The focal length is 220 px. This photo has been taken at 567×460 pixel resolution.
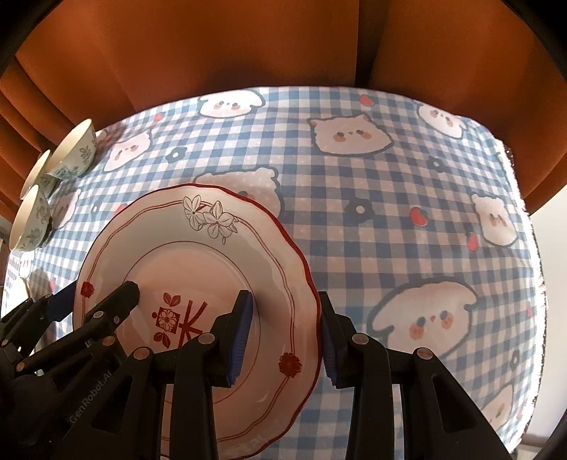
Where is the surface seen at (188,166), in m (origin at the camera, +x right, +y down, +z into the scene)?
(-0.111, -0.090, 0.230)

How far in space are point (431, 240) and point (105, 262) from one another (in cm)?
28.6

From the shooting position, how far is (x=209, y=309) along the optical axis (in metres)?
0.131

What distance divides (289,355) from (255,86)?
0.356 m

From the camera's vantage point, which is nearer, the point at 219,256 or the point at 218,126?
the point at 219,256

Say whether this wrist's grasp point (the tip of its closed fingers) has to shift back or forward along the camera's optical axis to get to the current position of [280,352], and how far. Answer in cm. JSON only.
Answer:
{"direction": "back", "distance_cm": 2.4}

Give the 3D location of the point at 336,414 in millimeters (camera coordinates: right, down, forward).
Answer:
(43, 135, 129)

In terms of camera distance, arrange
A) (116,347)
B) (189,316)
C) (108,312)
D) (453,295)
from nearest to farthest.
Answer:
(116,347)
(108,312)
(189,316)
(453,295)

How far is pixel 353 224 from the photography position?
0.619 feet

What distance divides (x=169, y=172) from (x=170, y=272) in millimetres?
152

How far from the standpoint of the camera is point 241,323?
9.4 cm

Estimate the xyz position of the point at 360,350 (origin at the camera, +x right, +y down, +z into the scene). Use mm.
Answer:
(29, 41, 71)

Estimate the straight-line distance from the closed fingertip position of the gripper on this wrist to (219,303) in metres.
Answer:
0.041

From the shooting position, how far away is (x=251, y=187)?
21.1 cm

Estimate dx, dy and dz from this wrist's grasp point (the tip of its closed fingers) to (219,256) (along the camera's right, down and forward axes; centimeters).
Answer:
(-4.1, -2.8, 0.7)

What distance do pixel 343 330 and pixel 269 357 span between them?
1.86 inches

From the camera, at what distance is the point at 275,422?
85mm

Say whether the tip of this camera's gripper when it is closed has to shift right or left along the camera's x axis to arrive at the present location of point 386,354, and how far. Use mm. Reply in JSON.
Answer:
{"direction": "right", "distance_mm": 38}

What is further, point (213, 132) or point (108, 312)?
point (213, 132)

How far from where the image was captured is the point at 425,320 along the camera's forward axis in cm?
15.1

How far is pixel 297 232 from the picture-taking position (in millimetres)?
189

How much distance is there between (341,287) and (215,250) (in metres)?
0.101

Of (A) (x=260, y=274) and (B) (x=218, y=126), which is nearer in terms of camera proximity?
(A) (x=260, y=274)

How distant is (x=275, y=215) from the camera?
0.646 feet

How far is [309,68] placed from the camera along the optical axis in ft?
0.789

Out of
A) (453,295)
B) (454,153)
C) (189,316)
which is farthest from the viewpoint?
(454,153)
